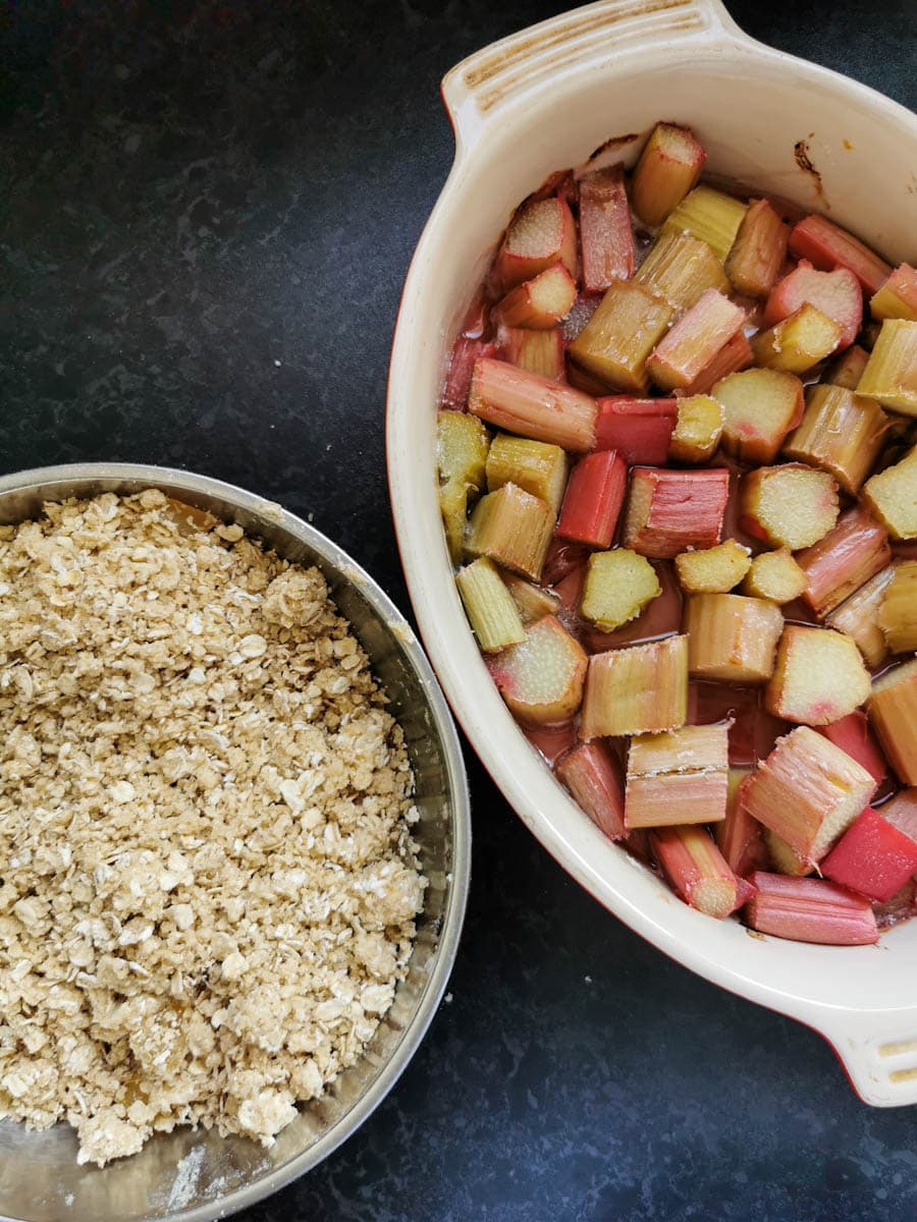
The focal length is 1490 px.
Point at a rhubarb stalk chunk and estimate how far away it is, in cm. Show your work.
Location: (808, 792)
Opposite edges: (799, 726), (817, 862)
Apparent size = sqrt((817 - 799)^2 + (862 - 726)^2) = 137 px
True size: about 3.3 cm
Depth = focal length * true size / apparent size = 1490 * 3.3 / 137 = 35.9 cm
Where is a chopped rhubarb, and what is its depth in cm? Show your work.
Location: (809, 910)
Opposite edges: (751, 898), (876, 928)
Apparent size = sqrt((876 - 751)^2 + (928 - 898)^2) = 129 px
True size: about 3.1 cm
Depth = focal length * true size / apparent size = 1490 * 3.1 / 129 = 35.8 cm
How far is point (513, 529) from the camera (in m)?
0.360
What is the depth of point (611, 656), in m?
0.360
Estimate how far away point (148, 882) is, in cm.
33.5
